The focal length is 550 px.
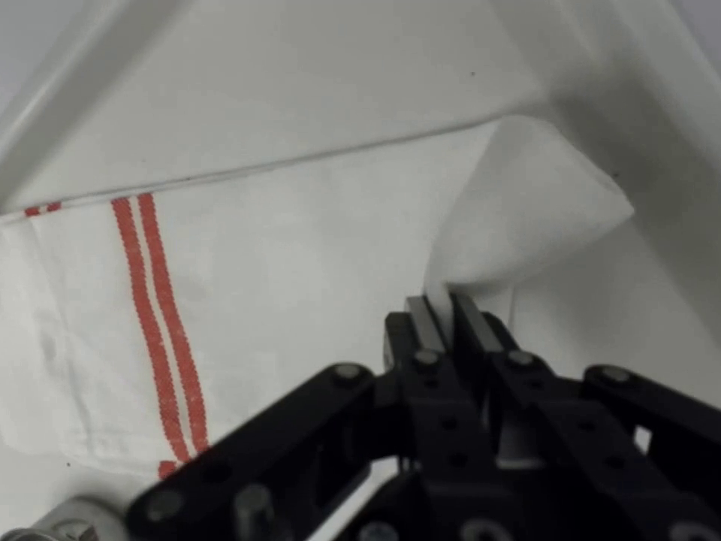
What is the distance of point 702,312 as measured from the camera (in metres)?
0.188

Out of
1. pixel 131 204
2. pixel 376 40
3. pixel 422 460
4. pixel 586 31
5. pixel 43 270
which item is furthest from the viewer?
pixel 43 270

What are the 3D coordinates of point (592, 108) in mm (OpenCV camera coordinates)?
(77, -54, 187)

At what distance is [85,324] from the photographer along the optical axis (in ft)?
0.923

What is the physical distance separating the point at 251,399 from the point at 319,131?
0.417ft

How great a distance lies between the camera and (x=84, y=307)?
27.9 centimetres

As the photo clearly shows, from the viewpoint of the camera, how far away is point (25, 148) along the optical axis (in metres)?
0.254

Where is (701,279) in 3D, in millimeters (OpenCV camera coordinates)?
(112, 3, 186)

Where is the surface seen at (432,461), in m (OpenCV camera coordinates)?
(0.012, 0.031, 0.090)

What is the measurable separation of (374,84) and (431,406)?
0.471 feet

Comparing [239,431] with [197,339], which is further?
[197,339]

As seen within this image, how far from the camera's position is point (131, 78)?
0.803ft

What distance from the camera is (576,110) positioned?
18.9 centimetres

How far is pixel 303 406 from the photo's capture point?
110mm

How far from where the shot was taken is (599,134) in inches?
7.40

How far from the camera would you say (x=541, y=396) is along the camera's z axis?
0.112 meters

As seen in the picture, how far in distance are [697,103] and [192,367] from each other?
0.229 metres

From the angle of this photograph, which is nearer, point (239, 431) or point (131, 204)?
point (239, 431)

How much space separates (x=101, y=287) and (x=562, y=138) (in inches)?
8.74

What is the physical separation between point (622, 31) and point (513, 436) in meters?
0.136

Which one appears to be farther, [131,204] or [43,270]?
[43,270]

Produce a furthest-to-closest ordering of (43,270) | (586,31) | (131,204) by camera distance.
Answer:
1. (43,270)
2. (131,204)
3. (586,31)

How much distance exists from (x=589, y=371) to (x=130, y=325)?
0.222 m
